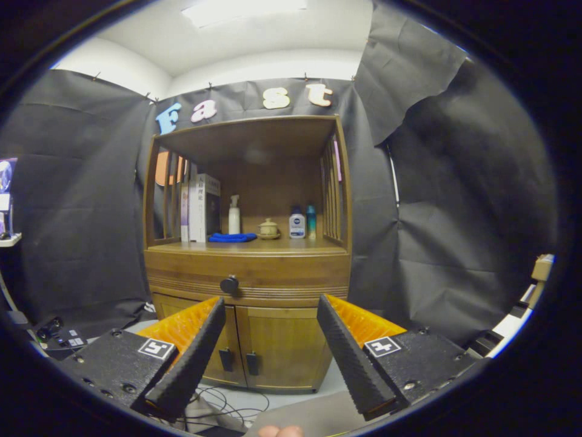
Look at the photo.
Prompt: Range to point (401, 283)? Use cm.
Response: Approx. 81.4 centimeters.

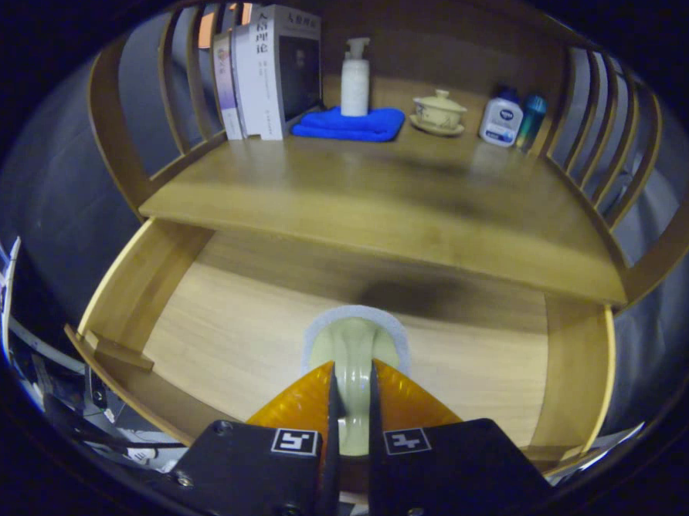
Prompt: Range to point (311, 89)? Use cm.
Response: Approx. 31.5 centimeters.

